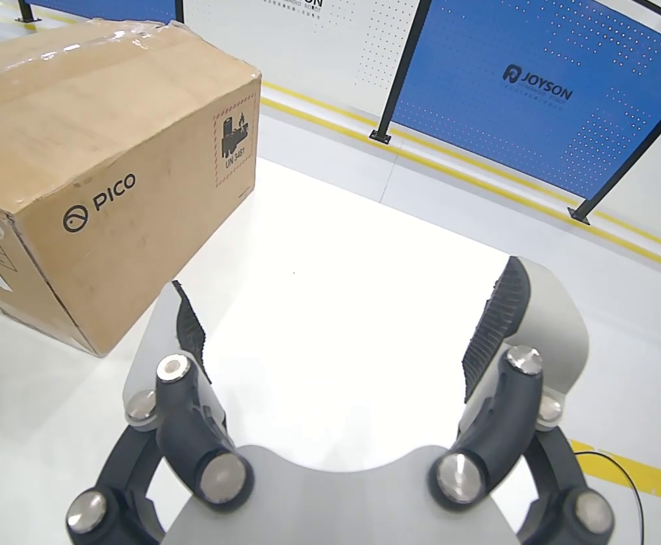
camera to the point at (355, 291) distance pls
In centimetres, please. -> I'd estimate 40.2 centimetres.
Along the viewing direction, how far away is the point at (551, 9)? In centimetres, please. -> 136.4 centimetres from the camera.
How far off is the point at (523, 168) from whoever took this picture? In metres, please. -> About 1.950 metres.
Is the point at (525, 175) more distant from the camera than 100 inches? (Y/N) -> N.
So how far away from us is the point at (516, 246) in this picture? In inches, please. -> 63.1 inches.
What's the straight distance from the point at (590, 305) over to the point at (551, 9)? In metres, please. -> They're about 1.503 metres apart.
